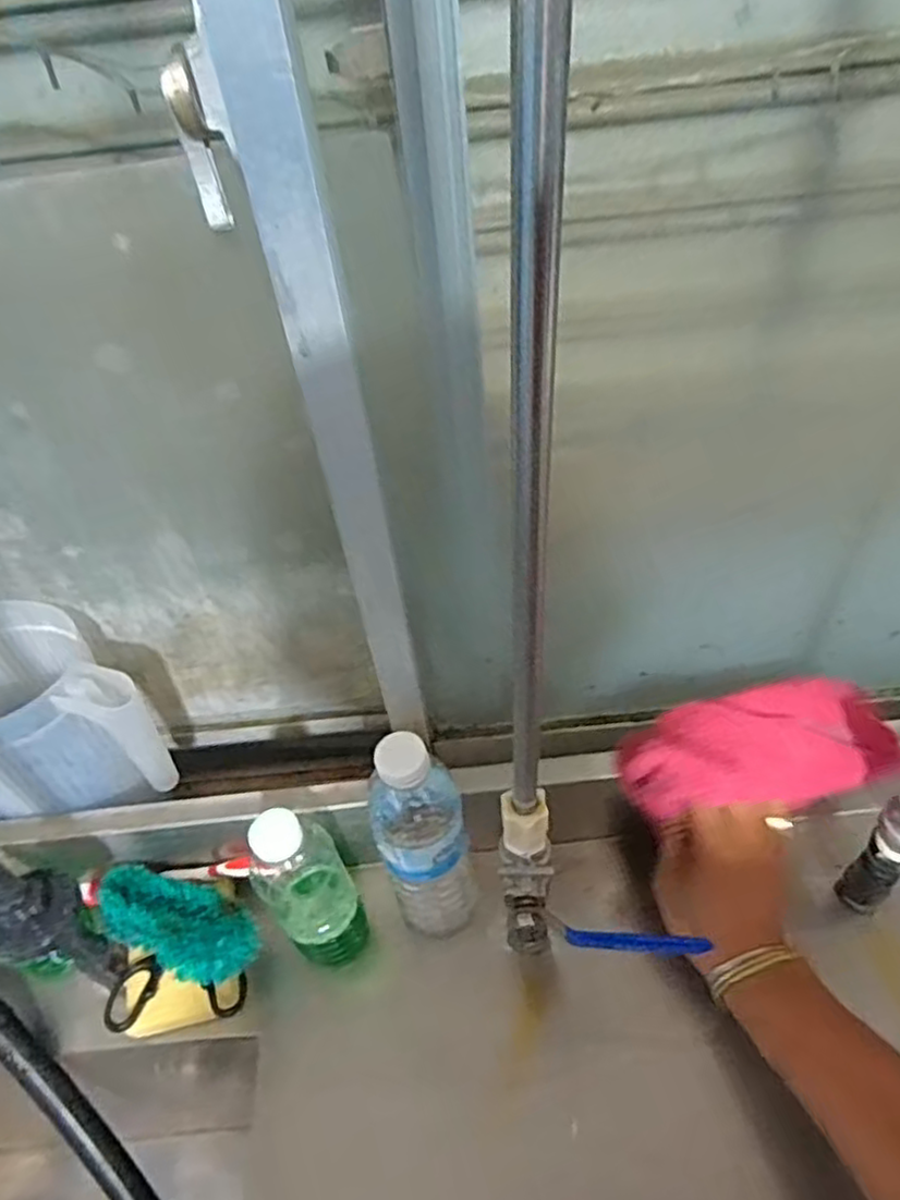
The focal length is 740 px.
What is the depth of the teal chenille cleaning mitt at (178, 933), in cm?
53.9
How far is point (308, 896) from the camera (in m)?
0.490
